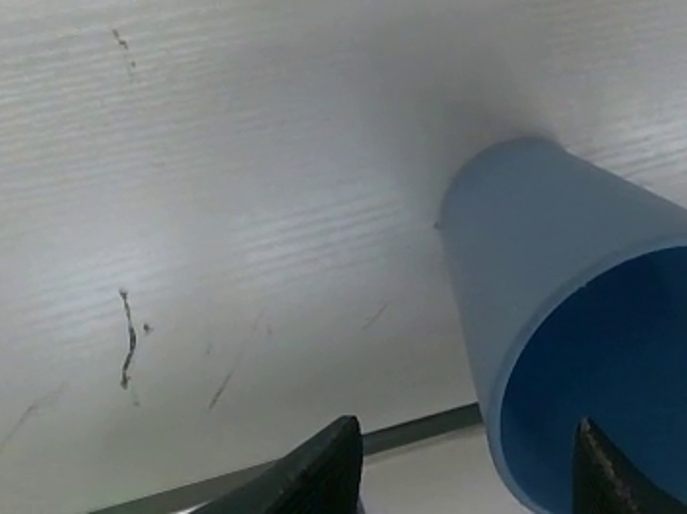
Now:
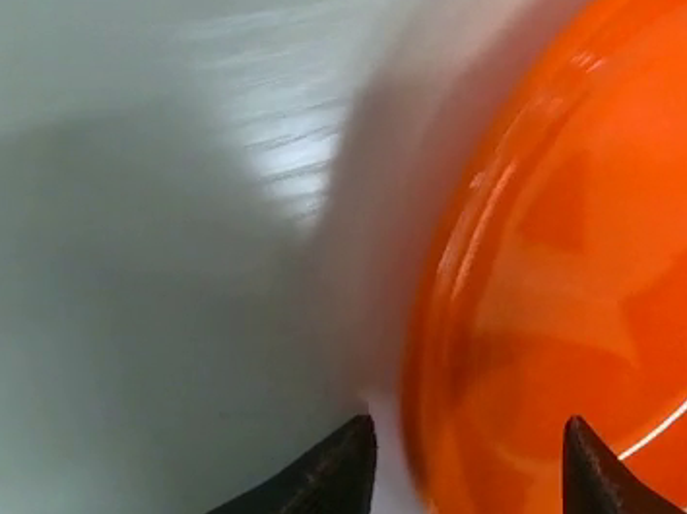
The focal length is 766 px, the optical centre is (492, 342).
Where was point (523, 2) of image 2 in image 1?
out of view
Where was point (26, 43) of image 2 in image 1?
out of view
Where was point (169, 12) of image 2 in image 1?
out of view
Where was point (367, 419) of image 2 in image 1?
on the gripper
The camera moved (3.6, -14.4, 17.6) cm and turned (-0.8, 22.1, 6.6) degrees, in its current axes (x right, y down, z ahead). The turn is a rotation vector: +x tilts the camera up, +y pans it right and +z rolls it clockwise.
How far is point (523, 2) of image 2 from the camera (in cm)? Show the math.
Match in image 1: out of view, so can't triangulate
Depth ≈ 12.6 cm
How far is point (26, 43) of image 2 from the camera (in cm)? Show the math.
Match in image 1: out of view, so can't triangulate
Depth ≈ 8.8 cm
